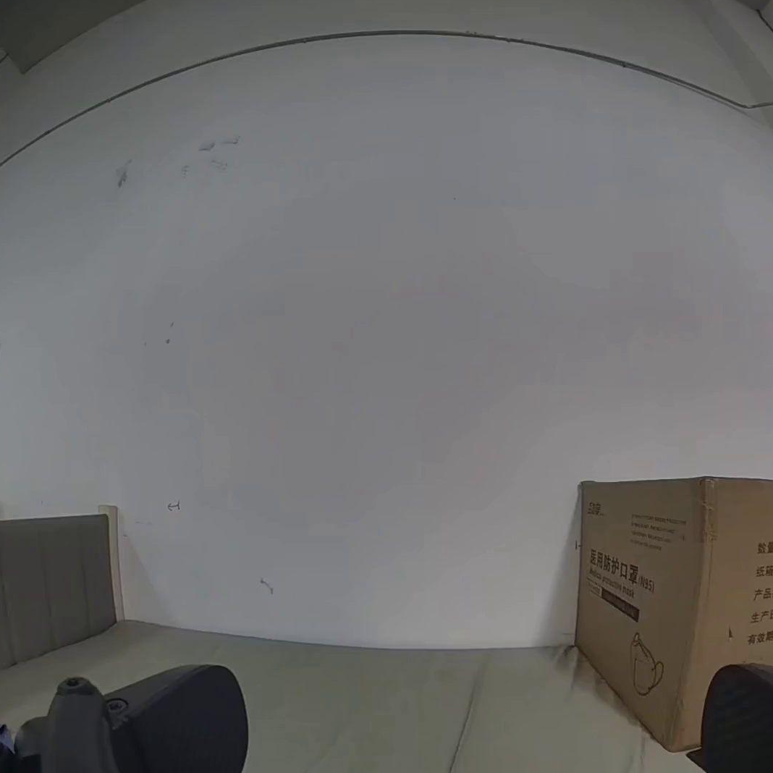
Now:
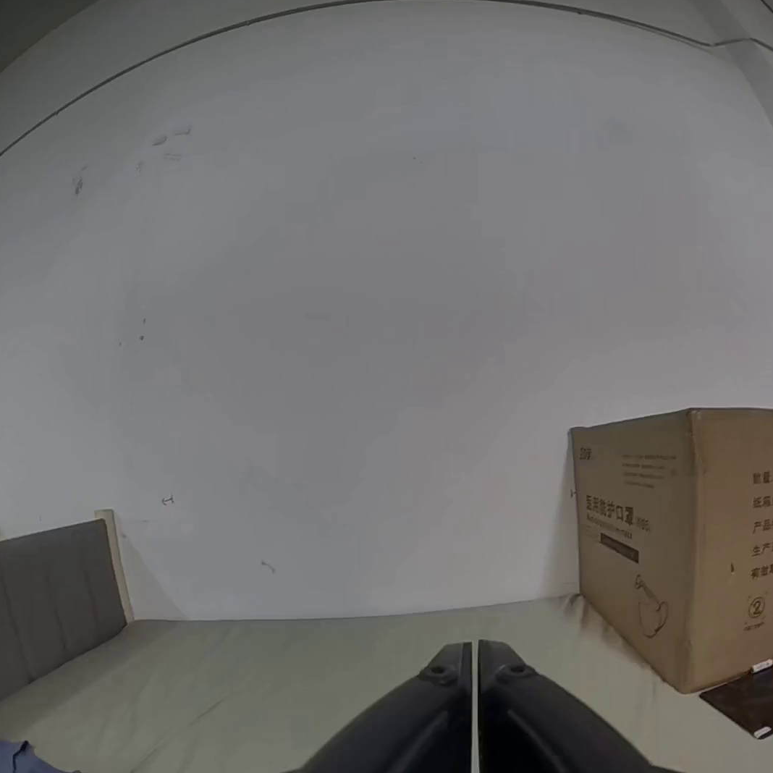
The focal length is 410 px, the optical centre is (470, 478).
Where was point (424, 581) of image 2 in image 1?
[420, 618]
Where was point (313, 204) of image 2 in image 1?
[351, 231]
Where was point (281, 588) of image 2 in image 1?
[277, 608]
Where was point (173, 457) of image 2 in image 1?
[183, 463]
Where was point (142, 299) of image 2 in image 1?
[171, 300]
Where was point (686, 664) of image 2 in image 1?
[677, 723]
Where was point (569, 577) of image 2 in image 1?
[565, 627]
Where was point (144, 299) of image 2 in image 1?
[173, 301]
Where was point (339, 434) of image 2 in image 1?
[353, 463]
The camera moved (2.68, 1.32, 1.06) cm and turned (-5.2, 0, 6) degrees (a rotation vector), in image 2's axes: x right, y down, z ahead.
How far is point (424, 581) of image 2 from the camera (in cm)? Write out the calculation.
Same point in image 1: (420, 618)
Lens distortion: small
Corrected for the turn = (420, 618) rotated by (5.2, 0, -6) degrees = (434, 582)
Shift in x = 434 − 424 = 10 px
Pixels from centre = 434 − 470 = -36 px
Depth = (focal length × move right − pixels from centre × move ahead) / shift = (410 × 2.68 − (-36) × 1.06) / 10 = (1098.8 − (-38.16)) / 10 = 1136.96 / 10 = 113.7 cm
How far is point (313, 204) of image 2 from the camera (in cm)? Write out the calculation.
Same point in image 1: (351, 231)
Lens distortion: too large to triangulate
Depth by eye ≈ 105.9 cm
